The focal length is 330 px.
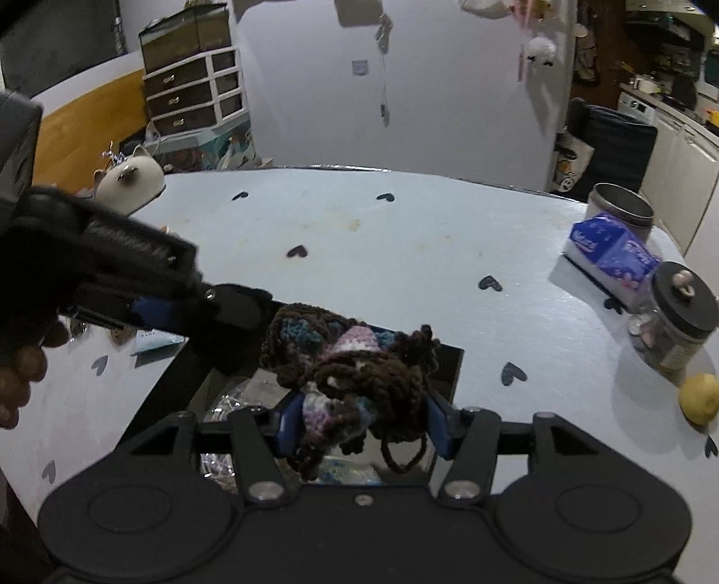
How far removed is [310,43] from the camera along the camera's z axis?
870mm

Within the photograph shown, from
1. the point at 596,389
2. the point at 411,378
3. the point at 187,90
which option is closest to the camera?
the point at 411,378

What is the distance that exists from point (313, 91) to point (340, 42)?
0.729ft

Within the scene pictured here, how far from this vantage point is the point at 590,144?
0.873 meters

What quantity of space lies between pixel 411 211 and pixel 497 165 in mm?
784

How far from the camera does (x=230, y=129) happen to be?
104.8 cm

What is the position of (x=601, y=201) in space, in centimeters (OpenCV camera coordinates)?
(33.3, -15.7, 37.2)

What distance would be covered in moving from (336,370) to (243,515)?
0.231ft

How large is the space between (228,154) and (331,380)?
126.2 cm

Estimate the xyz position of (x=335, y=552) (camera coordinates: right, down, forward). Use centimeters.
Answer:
(-0.5, 3.6, 4.1)

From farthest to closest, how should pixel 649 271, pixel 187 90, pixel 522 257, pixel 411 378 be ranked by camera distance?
pixel 187 90 → pixel 522 257 → pixel 649 271 → pixel 411 378

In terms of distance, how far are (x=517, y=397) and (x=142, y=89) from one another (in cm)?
178.8

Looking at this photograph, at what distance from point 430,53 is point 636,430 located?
1.105 m

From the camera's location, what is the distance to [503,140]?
960mm

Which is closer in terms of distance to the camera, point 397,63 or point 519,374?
point 519,374

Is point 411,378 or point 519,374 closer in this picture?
point 411,378

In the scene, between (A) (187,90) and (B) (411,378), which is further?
(A) (187,90)

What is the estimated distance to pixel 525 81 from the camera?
780 millimetres

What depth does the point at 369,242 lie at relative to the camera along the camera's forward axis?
419 millimetres

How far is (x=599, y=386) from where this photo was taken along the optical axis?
0.256 metres

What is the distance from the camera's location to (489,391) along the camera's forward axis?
26.8cm

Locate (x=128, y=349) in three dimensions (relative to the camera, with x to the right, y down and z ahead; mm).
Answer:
(-282, 44, 321)

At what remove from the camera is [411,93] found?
3.072ft
